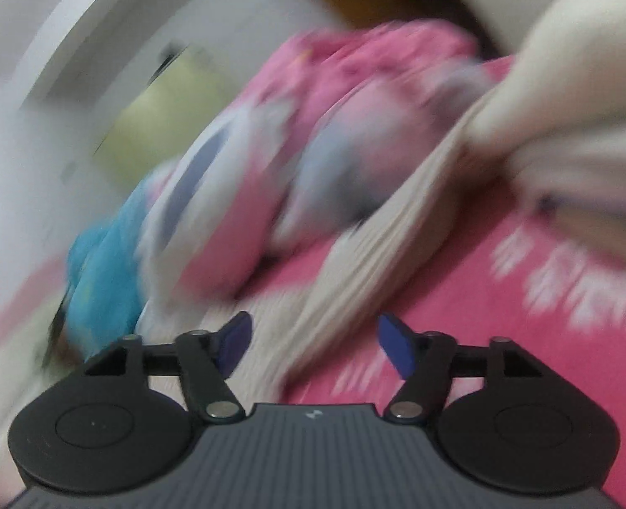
Let me know the depth of the point at [92, 338]. (in millimetres) Format: JSON
Answer: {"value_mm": 571}
I want to know how far the point at [261, 457] is from the point at [205, 242]. (in millimetres) Format: JSON
Answer: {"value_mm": 468}
Which is the closer of the two, the point at [181, 448] or the point at [205, 242]? Format: JSON
Answer: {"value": "point at [181, 448]"}
Which is nearest the camera out of the point at [139, 306] and the point at [182, 216]? Format: JSON
Answer: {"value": "point at [182, 216]"}
Distance of the point at [493, 462] from the lens, in millimetres? Format: JSON
Answer: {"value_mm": 40}
What distance separates the point at [261, 457] from the camera, in millimetres? Format: JSON
Answer: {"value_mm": 46}
What's the as-the-crow-flies distance from the point at [493, 462] to the point at [182, 216], in millimetres? Format: JSON
Answer: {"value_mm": 536}
